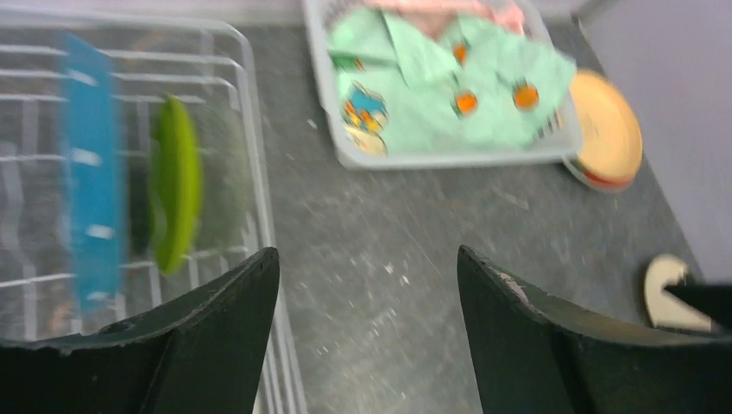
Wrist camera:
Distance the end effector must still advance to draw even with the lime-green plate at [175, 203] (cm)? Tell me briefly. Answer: About 10 cm.
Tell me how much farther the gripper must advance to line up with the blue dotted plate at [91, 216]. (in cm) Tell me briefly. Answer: Close to 5 cm.
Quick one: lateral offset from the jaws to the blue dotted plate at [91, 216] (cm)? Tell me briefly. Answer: It's 16 cm left.
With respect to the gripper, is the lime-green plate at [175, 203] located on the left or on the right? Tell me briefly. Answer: Easy: left.
